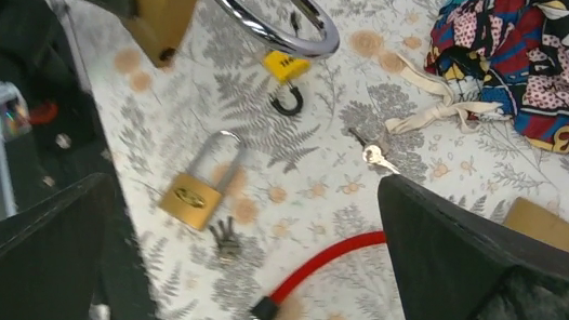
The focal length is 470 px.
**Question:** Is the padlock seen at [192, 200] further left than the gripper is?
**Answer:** yes

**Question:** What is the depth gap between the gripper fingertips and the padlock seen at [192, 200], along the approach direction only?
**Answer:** 17.4 centimetres.

